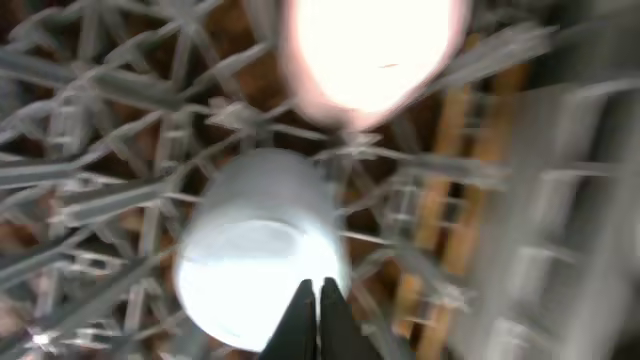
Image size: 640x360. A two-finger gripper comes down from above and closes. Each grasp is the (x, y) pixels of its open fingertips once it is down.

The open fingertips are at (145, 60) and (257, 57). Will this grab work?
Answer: No

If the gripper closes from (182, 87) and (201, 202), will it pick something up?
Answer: No

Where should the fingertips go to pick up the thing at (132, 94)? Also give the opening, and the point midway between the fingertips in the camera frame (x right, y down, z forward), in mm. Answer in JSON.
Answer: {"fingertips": [[130, 60], [134, 122]], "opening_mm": 28, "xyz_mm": [-88, -42, 151]}

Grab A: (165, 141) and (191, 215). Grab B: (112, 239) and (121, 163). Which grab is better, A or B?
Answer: B

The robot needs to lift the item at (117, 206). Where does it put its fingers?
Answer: [[104, 160], [132, 233]]

